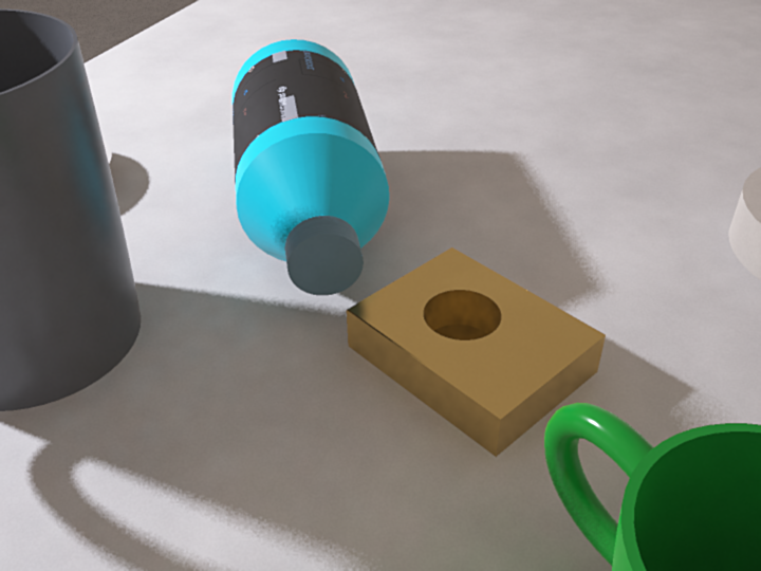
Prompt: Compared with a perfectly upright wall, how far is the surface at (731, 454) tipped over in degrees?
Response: 4°

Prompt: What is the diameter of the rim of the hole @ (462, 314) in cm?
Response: 3.0 cm

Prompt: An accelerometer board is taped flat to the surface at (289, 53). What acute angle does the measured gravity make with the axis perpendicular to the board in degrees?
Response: 2°

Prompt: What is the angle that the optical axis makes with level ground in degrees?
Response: 38°

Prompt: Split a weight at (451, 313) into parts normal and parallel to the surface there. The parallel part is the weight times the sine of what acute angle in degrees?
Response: 90°

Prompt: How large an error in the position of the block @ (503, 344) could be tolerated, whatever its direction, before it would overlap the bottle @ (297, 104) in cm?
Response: 0.8 cm

